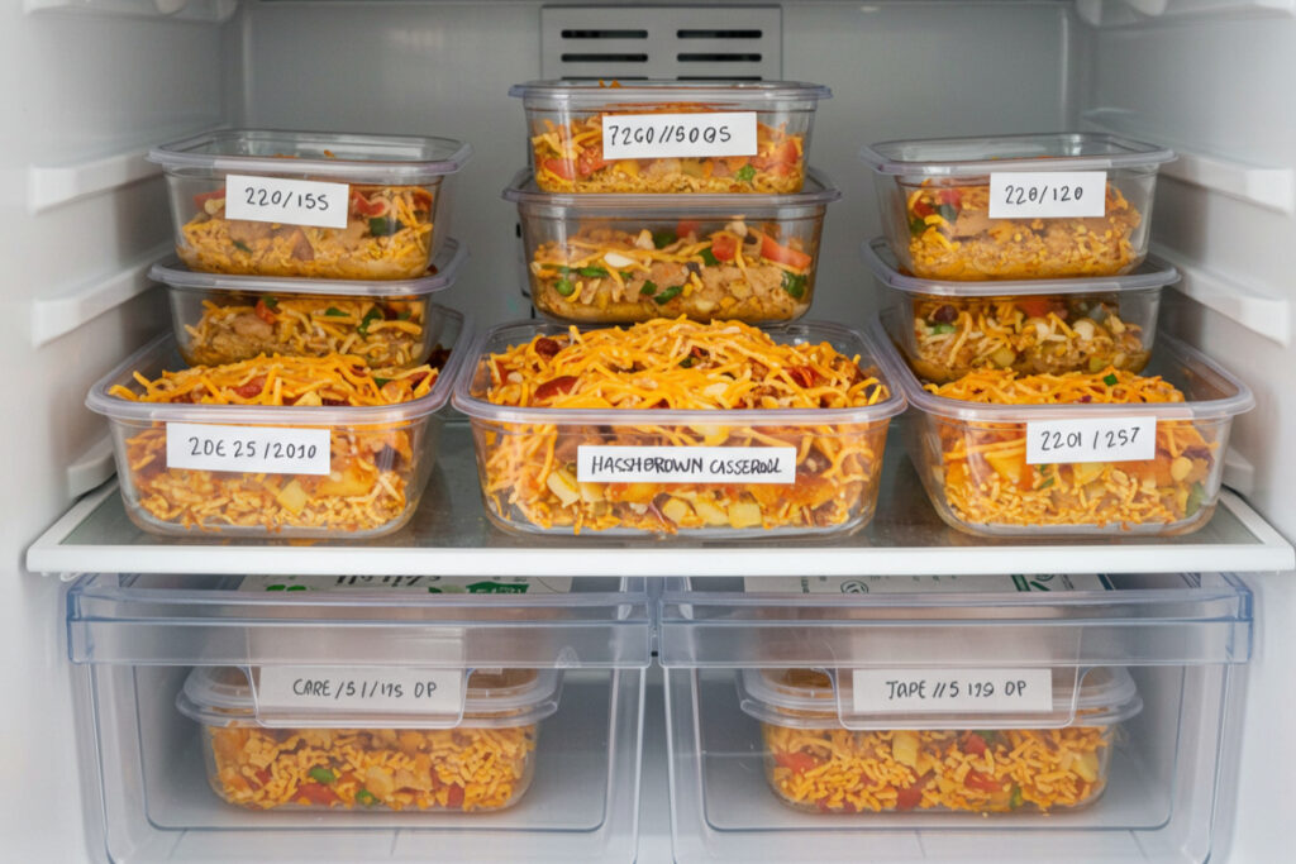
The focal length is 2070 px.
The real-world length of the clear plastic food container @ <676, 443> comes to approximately 8.3 inches.
